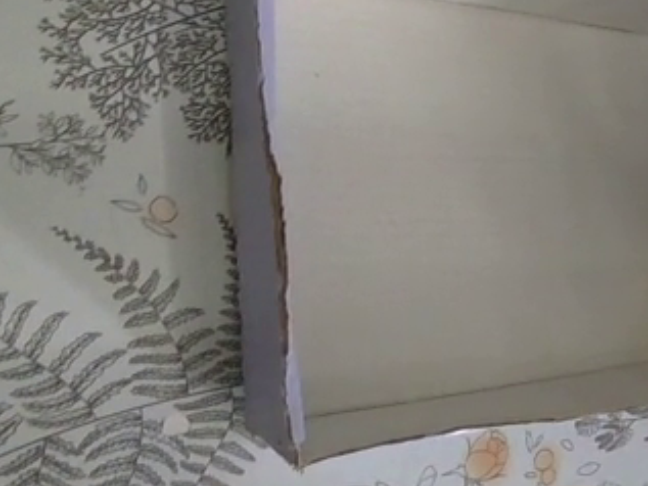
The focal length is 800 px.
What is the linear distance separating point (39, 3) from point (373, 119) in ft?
0.325

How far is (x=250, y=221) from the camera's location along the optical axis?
216 millimetres

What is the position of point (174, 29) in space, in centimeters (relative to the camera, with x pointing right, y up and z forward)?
(-4.0, 5.8, 22.0)

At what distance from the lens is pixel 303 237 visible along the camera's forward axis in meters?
0.236

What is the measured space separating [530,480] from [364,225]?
0.111m

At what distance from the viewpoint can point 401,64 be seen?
0.829 ft

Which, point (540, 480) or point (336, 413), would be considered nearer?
point (336, 413)

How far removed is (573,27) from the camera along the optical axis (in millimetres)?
287

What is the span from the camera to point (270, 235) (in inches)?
8.02

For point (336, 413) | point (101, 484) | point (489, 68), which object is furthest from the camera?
point (489, 68)

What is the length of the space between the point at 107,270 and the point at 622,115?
7.87 inches

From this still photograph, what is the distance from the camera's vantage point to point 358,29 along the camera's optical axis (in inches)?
9.67

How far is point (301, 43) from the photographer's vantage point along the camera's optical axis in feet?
0.776

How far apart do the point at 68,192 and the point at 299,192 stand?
64mm

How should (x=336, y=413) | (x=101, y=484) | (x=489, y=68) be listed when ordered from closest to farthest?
1. (x=101, y=484)
2. (x=336, y=413)
3. (x=489, y=68)

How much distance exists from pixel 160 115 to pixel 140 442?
0.286 ft

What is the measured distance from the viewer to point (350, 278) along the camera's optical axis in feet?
0.798

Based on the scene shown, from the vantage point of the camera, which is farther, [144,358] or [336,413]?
[336,413]

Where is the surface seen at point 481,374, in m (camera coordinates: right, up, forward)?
(0.053, -0.044, 0.266)

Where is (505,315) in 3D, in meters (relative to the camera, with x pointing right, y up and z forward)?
(0.063, -0.025, 0.271)

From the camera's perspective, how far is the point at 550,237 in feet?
0.921

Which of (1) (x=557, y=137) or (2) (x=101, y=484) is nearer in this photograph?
(2) (x=101, y=484)
